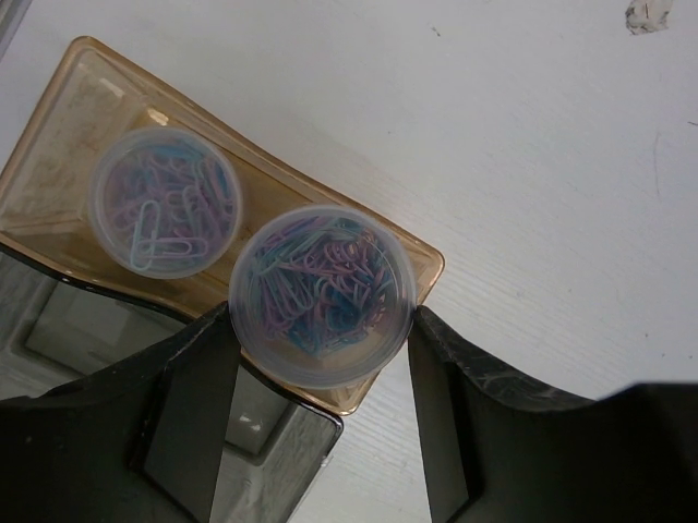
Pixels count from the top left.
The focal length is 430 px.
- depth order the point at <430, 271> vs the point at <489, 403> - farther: the point at <430, 271>
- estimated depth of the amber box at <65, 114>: 155 mm
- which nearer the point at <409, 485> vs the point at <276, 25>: the point at <276, 25>
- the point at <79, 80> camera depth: 152 mm
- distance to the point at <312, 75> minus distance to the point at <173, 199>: 50 mm
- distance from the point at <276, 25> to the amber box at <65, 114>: 111 mm
